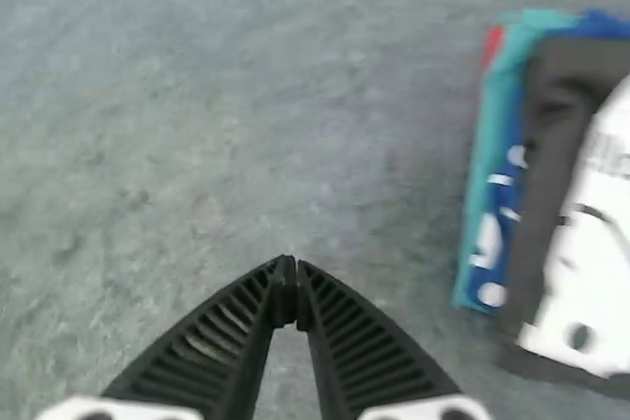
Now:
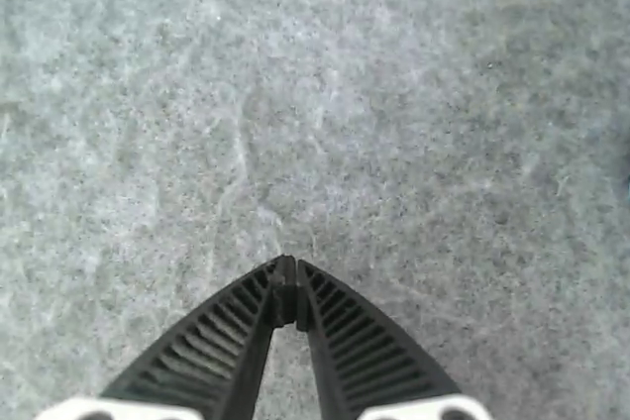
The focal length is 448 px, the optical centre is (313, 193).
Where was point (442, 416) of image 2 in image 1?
on the gripper
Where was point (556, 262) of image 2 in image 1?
[433, 332]
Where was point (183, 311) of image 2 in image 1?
hidden
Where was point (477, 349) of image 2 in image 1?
hidden
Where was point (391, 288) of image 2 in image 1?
hidden
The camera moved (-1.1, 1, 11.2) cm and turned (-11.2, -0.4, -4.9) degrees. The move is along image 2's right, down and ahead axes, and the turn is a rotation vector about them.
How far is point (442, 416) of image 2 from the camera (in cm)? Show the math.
In image 1: it moves with the camera, so can't triangulate
Depth by eye ≈ 7.3 cm
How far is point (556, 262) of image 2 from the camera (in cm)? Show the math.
In image 1: (433, 332)
Lens distortion: small
Corrected for the turn = (433, 332) rotated by (11.2, 0.4, 4.9) degrees = (423, 250)
Parallax in x = 423 - 556 = -133 px
Pixels from centre = 423 - 313 = 110 px
Depth = (focal length × move right - pixels from centre × move ahead) / parallax = (448 × (-1.1) - 110 × 11.2) / (-133) = (-492.8 - 1232) / (-133) = -1724.8 / (-133) = 13.0 cm
